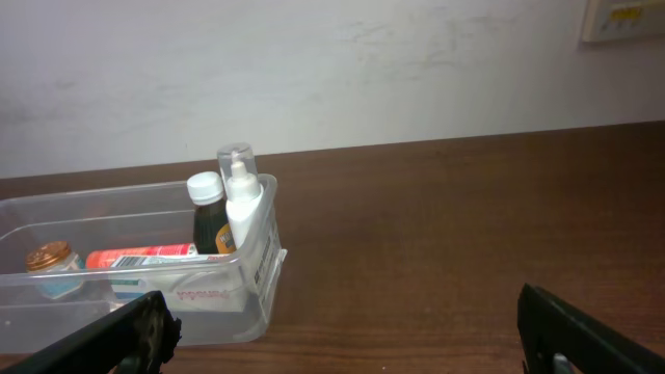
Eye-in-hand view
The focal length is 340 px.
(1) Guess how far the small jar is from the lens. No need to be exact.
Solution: 351mm
